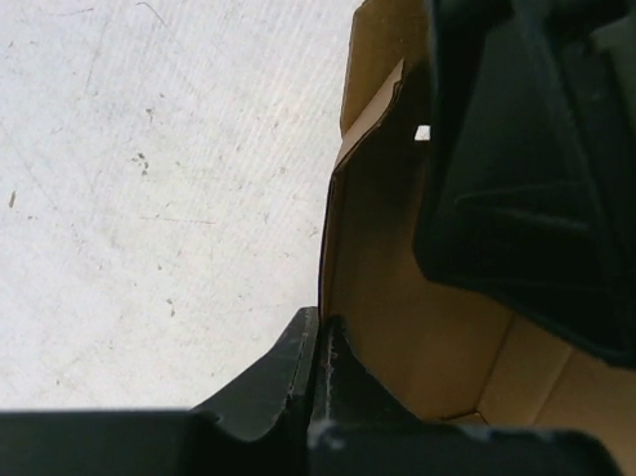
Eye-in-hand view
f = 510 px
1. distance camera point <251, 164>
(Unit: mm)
237 millimetres
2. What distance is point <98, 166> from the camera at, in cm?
28 centimetres
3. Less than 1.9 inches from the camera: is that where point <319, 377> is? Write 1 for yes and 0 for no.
0
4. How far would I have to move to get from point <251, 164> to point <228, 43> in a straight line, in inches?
2 inches
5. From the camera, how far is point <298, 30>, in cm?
21 centimetres
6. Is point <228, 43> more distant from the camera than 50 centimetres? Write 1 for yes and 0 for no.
0
